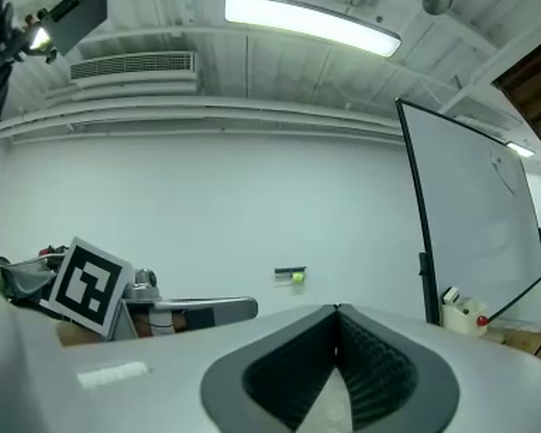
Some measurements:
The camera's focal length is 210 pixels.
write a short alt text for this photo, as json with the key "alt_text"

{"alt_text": "wide-angle view from a gripper in a white room with exposed ceiling pipes, bright overhead lights and a whiteboard on the right"}

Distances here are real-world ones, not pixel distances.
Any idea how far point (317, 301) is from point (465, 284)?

167.9 cm

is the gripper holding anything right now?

nothing that i can see

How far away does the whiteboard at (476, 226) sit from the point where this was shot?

58.1 cm

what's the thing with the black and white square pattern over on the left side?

it's a square fiducial marker, a white panel printed with a black and white code.

